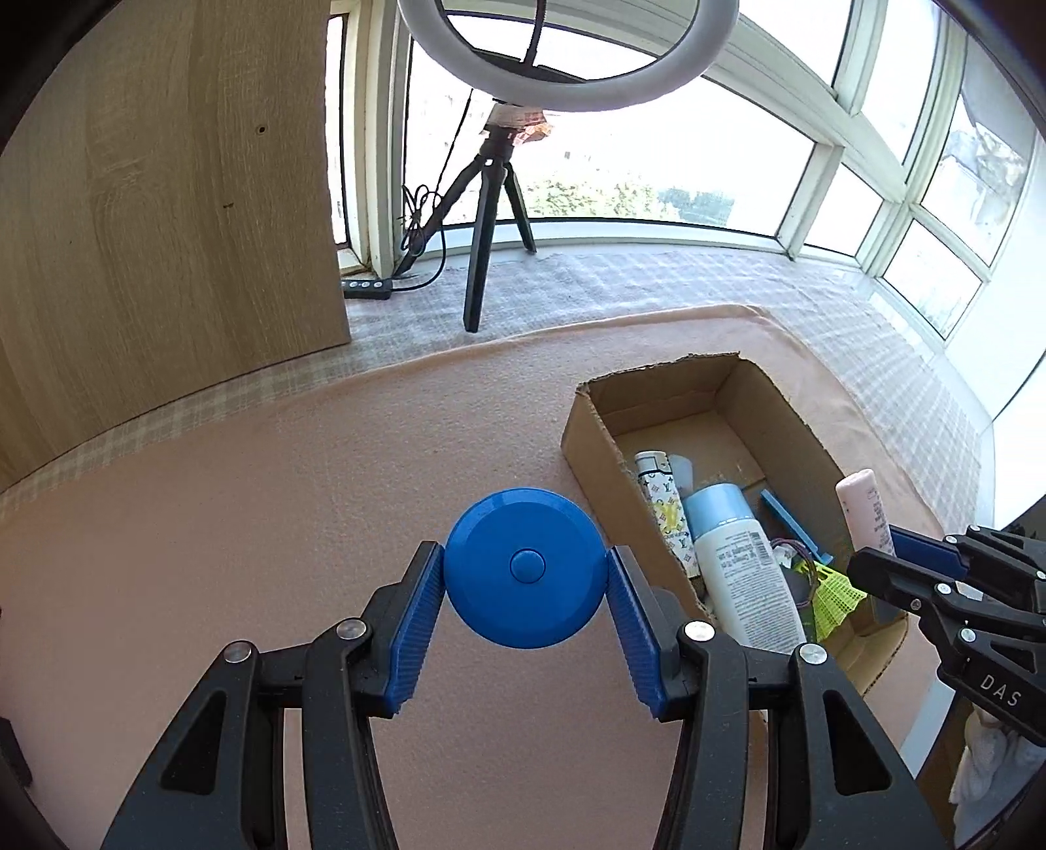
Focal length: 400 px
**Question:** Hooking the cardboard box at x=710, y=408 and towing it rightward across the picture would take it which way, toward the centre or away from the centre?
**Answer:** away from the centre

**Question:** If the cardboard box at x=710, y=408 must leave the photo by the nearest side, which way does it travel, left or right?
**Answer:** right

